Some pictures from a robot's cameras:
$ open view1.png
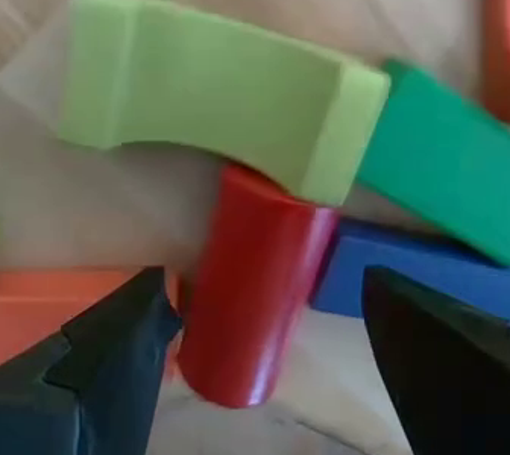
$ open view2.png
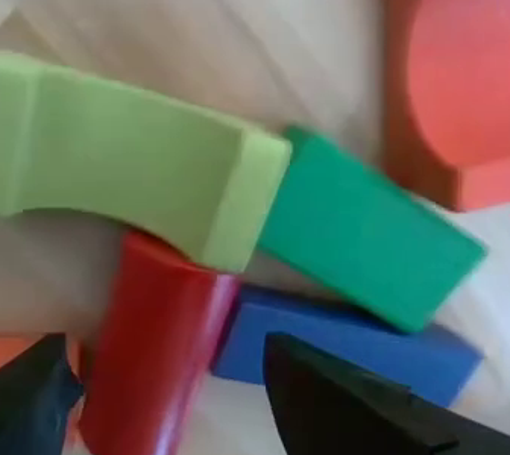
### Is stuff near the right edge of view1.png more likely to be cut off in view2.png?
No

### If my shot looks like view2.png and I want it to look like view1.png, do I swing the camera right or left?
Left

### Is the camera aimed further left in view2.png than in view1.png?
No

